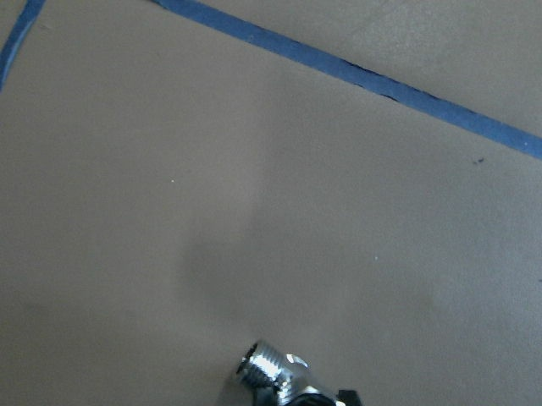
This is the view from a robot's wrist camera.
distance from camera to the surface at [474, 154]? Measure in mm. 197 mm
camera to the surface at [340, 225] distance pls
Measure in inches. 7.8 in
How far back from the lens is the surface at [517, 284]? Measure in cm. 19.3 cm
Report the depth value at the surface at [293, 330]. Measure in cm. 19.5 cm
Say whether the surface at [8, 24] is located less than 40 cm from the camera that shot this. yes
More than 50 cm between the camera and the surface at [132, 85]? no
